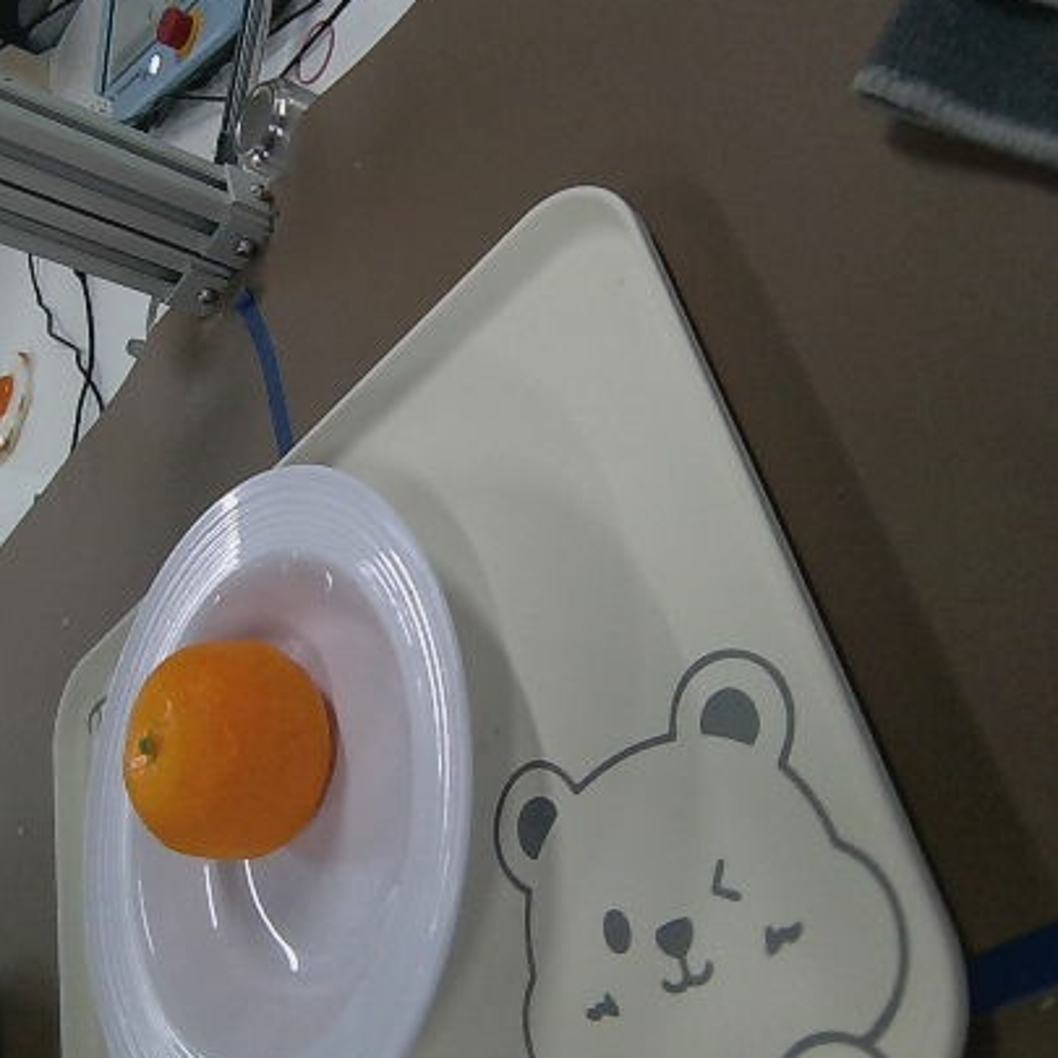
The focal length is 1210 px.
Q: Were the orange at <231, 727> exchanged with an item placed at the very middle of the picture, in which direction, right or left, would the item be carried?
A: left
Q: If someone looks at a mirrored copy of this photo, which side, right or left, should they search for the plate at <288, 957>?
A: right
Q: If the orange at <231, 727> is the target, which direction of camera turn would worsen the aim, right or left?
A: right
